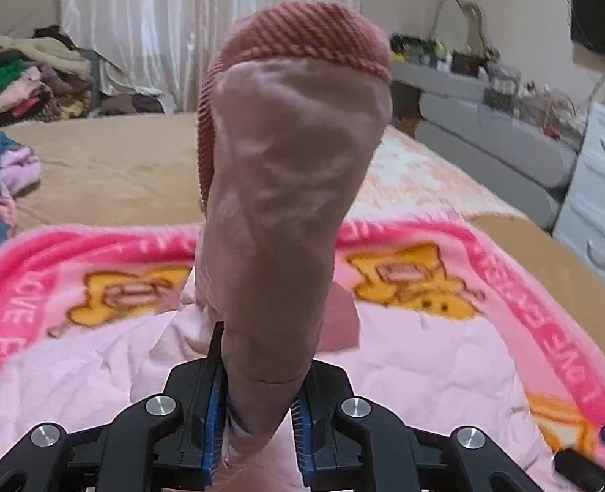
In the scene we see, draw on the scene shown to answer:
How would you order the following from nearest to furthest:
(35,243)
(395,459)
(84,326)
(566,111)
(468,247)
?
(395,459) < (84,326) < (35,243) < (468,247) < (566,111)

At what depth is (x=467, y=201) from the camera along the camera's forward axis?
34.25 inches

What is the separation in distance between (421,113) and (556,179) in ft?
3.637

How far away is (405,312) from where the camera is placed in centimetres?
46.1

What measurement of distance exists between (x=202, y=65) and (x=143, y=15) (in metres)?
0.553

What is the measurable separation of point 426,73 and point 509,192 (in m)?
1.005

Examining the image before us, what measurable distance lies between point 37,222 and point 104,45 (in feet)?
6.633

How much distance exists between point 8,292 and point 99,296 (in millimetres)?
155

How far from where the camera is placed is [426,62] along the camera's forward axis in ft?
8.005

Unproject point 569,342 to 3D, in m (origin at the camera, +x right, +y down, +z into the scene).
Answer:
(0.408, 0.142, 0.452)

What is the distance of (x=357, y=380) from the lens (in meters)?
0.332

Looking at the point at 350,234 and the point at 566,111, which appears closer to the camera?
the point at 350,234

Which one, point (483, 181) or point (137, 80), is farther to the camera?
point (137, 80)

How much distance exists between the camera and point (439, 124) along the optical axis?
2044 mm

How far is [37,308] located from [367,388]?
0.435 m

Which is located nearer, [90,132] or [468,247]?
[468,247]

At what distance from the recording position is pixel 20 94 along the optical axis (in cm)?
130.5

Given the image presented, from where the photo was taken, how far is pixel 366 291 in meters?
0.536

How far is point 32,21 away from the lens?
1693 mm

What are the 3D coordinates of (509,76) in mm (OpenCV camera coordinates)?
(1219, -954, 1778)

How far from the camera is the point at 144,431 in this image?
0.065m

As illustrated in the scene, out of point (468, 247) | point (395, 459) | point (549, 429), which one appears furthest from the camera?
point (468, 247)

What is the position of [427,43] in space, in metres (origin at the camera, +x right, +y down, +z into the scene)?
(1.000, -1.525, 2.475)
